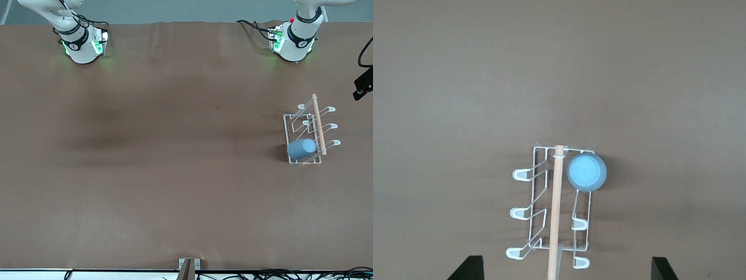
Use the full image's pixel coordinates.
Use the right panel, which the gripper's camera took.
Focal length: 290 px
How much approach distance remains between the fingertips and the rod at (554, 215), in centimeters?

30.4 cm

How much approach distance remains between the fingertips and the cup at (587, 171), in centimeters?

32.0 cm

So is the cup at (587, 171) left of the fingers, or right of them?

Right

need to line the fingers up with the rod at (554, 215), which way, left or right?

Left

